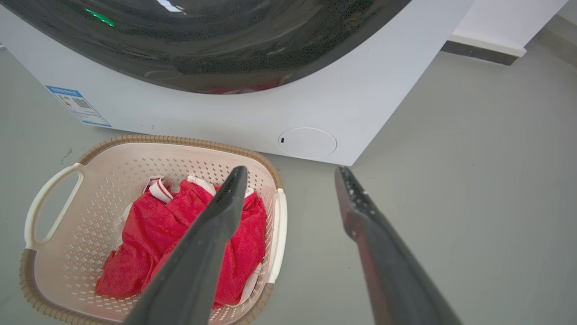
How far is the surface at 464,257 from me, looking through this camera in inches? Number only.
16.7
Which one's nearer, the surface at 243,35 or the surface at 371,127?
surface at 243,35
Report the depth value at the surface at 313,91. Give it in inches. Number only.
12.7
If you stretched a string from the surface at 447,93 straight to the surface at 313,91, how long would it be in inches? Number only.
23.3
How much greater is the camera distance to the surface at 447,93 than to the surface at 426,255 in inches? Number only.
10.0
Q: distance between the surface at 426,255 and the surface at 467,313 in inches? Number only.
4.3
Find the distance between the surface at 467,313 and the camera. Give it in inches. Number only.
14.6
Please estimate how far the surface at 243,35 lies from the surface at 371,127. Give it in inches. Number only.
10.0
